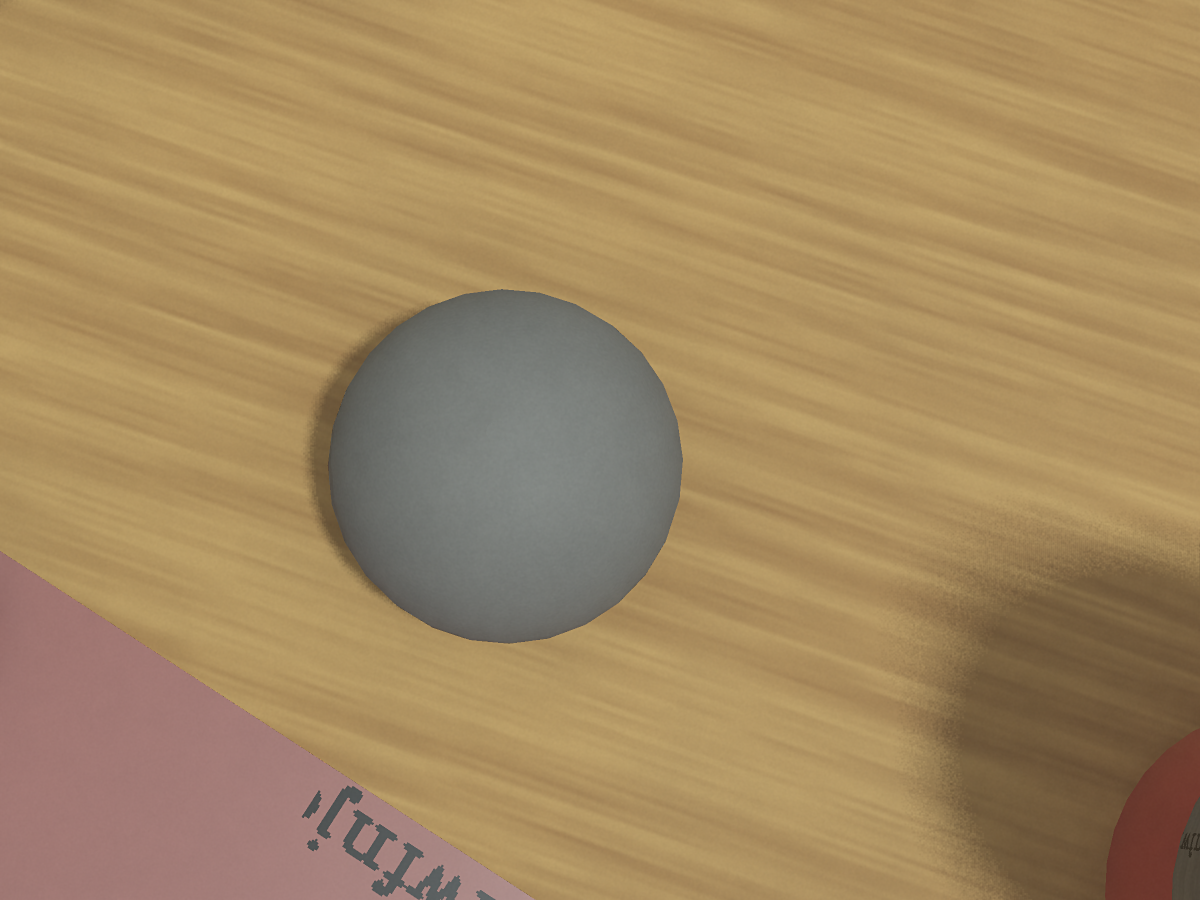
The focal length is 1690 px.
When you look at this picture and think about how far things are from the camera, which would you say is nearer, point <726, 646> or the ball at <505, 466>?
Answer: the ball at <505, 466>
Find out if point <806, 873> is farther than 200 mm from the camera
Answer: yes
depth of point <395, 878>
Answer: 339 mm
